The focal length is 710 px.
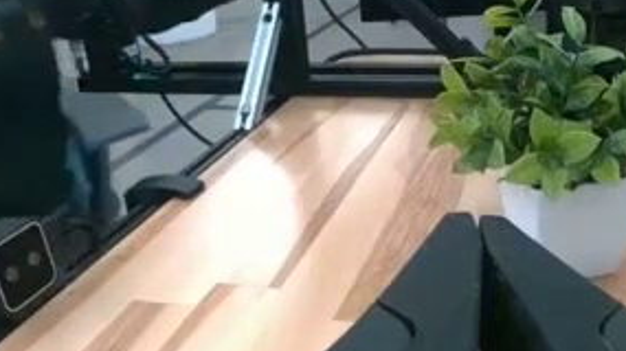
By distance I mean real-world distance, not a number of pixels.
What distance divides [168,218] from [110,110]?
298 millimetres

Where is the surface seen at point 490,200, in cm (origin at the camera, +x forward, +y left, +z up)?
(53.6, -13.7, -1.9)

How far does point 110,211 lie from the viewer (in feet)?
1.949

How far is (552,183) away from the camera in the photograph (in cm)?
34.3

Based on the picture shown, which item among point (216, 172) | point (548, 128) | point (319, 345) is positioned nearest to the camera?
point (548, 128)

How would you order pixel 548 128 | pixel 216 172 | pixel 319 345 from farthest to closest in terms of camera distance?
pixel 216 172
pixel 319 345
pixel 548 128

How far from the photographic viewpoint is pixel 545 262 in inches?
3.31

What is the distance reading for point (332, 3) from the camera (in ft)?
3.188

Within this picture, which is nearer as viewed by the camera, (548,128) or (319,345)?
(548,128)

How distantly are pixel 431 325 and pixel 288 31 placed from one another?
74.9 centimetres

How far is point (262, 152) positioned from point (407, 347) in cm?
61.6

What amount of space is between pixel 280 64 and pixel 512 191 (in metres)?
0.435

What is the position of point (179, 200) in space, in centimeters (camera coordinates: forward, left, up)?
(59.8, 10.5, -1.9)

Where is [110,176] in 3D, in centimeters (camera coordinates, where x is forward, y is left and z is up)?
(66.1, 17.5, 0.1)

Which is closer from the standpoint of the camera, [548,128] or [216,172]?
[548,128]

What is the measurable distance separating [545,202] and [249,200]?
0.263 m

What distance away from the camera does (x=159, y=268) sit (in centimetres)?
50.1

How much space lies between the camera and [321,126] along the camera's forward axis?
2.384 ft

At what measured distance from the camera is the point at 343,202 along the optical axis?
0.561 meters

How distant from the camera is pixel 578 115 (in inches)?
14.77

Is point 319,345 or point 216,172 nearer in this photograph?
point 319,345

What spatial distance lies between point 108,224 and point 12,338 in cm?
13.7

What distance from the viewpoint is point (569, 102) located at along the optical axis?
37.5 cm
